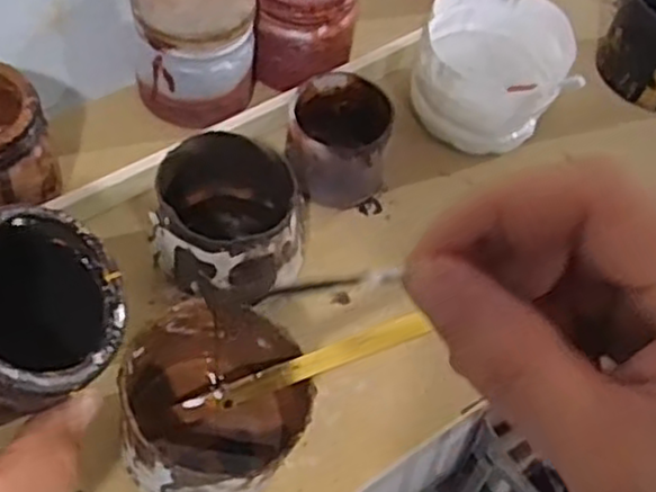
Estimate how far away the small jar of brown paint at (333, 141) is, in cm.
37.9
